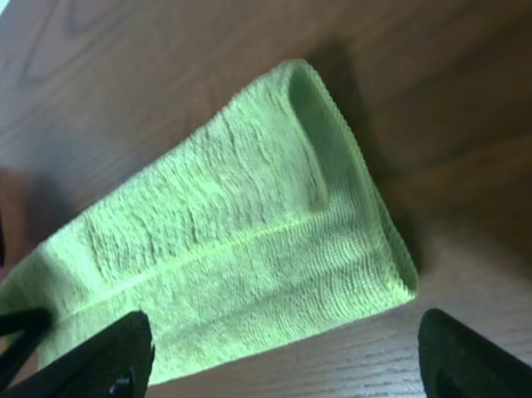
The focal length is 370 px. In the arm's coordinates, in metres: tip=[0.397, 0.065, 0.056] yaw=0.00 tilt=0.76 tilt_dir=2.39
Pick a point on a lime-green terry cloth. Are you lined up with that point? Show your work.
Lime-green terry cloth: pixel (243, 244)
Where the gripper would land if it went straight down: (362, 305)
Gap right in the picture ≈ -0.057 m
Gap up in the picture ≈ 0.021 m
Picture right, in the arm's axes = (cos(yaw), sin(yaw)) = (cos(0.00), sin(0.00)) = (1.000, 0.000)
Picture up, in the arm's axes = (-sin(yaw), cos(yaw)) = (0.000, 1.000)
Move = gap right × picture right + gap up × picture up = -0.057 × (1.000, 0.000) + 0.021 × (0.000, 1.000) = (-0.057, 0.021) m
Target = tip + move = (0.397, 0.065) + (-0.057, 0.021) = (0.340, 0.086) m
Length of the move = √((-0.057)² + 0.021²) = 0.061 m
Lined up (within 0.02 m)? 0.061 ≥ 0.02, so no
